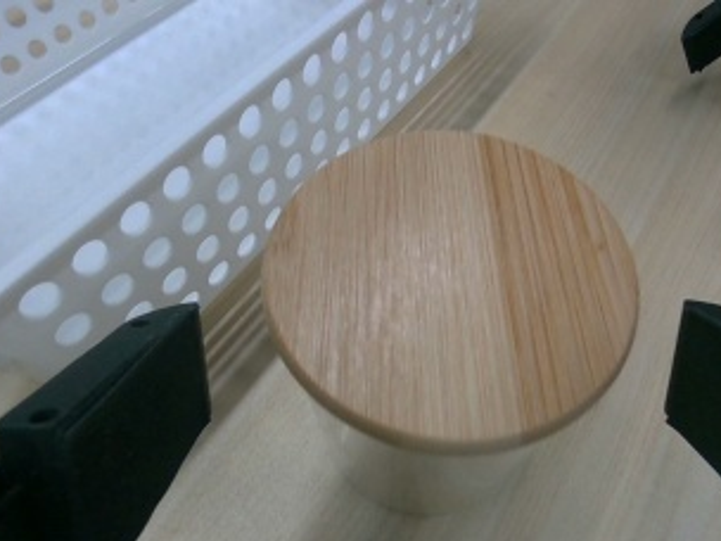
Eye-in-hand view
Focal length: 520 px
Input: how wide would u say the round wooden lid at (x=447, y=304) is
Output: Approx. 6.6 cm.
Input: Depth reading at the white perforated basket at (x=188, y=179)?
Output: Approx. 13.6 cm.
